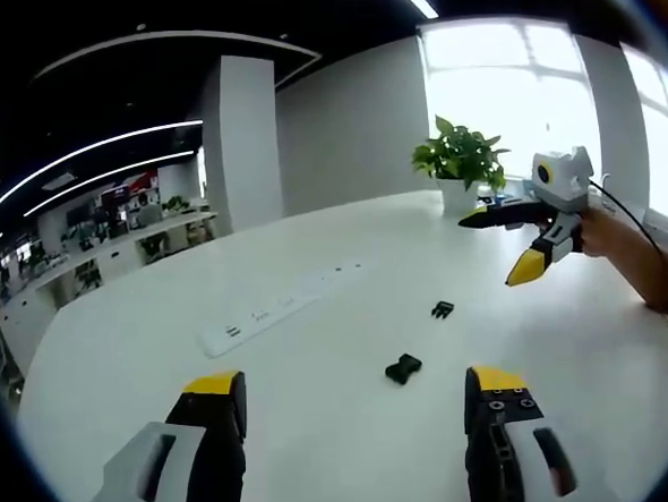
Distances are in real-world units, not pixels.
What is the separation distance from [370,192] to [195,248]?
84.47 inches

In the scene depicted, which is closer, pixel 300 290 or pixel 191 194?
pixel 300 290

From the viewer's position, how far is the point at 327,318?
0.275 metres

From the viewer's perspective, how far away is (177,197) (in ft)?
11.802

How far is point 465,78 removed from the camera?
5.324 feet

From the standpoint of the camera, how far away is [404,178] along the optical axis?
2286mm

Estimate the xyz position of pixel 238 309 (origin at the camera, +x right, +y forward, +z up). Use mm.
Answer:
(-135, 311, -81)

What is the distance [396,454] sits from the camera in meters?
0.109

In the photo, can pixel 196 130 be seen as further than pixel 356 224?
Yes

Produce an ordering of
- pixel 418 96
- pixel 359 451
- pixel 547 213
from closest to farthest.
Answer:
pixel 359 451
pixel 547 213
pixel 418 96

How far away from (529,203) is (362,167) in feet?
8.011

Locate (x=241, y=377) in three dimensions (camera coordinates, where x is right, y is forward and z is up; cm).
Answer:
(-4.7, 10.2, -6.3)

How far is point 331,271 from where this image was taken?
40.6 centimetres

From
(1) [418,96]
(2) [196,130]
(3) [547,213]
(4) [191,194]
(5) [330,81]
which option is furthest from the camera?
(4) [191,194]

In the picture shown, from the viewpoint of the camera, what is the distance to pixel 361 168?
254.2 cm

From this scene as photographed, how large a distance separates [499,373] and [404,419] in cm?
8.9

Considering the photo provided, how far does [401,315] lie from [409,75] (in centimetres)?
257.6

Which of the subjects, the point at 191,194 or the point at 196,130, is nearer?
the point at 196,130

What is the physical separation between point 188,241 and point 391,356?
428.8 centimetres

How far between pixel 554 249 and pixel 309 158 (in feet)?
10.051

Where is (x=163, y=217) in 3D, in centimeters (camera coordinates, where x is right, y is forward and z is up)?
(-265.6, 301.8, 55.4)

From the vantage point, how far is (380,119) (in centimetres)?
222.8

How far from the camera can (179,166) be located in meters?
4.578
